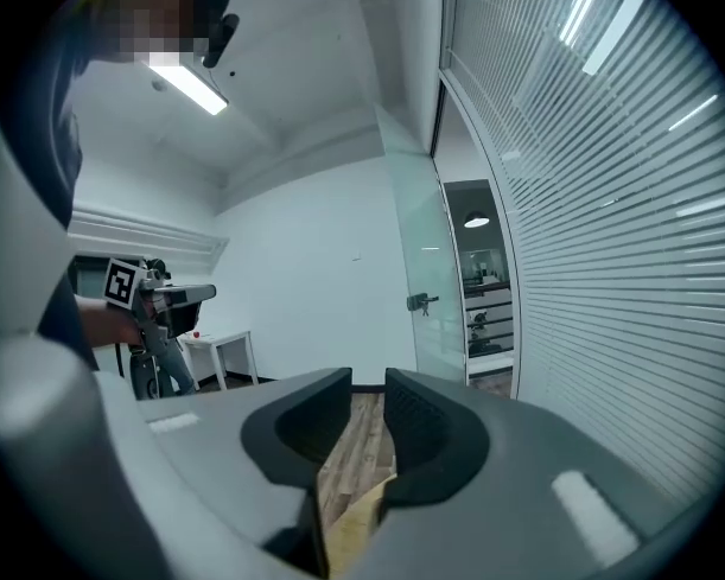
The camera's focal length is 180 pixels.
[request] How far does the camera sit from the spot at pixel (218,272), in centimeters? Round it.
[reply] 223 cm
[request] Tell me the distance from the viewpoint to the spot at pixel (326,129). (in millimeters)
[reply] 1850 mm
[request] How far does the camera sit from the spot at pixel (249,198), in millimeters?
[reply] 2111 mm
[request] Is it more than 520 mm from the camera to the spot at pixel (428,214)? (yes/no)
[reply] yes
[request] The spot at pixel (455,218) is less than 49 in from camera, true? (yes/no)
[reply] no
